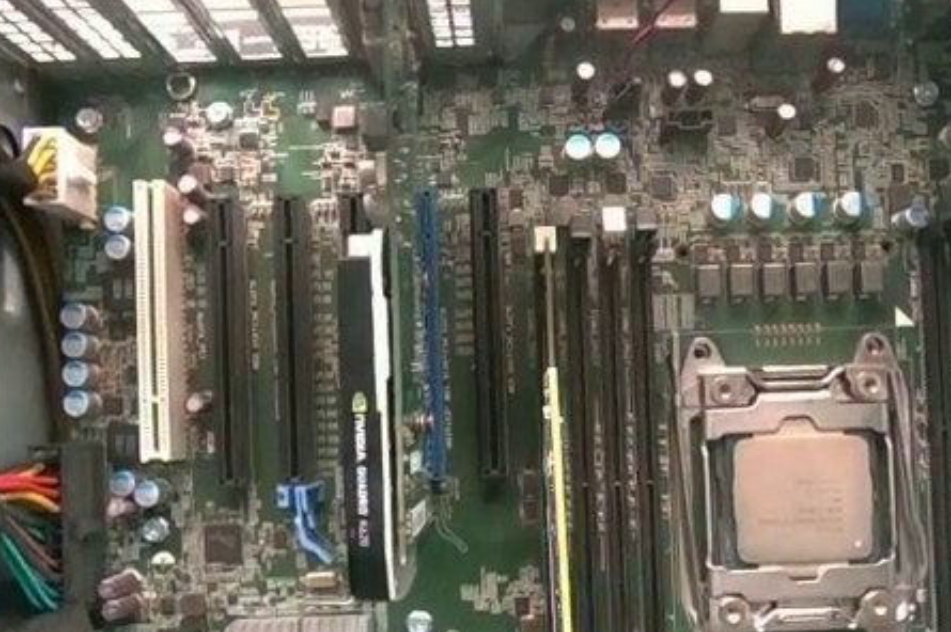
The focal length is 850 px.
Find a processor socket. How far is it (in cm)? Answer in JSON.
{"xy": [800, 500], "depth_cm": 26.4}
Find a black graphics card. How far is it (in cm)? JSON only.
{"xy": [366, 415], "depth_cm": 20.0}
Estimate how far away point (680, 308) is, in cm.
27.2
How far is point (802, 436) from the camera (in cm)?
26.5
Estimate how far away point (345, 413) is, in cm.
20.1
